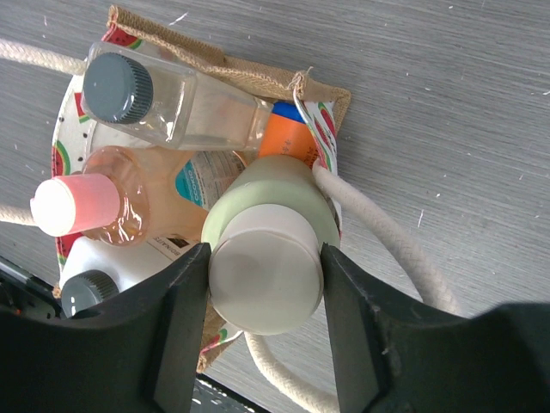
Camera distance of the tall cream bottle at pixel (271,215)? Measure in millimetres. 135 millimetres.
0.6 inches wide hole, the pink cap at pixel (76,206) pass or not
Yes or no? No.
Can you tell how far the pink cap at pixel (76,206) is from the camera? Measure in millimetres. That's 162 millimetres.
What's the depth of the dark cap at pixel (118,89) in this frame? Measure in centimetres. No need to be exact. I'd estimate 17 centimetres.
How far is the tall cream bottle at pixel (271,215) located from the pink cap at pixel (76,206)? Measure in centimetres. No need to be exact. Straight line: 10 centimetres.
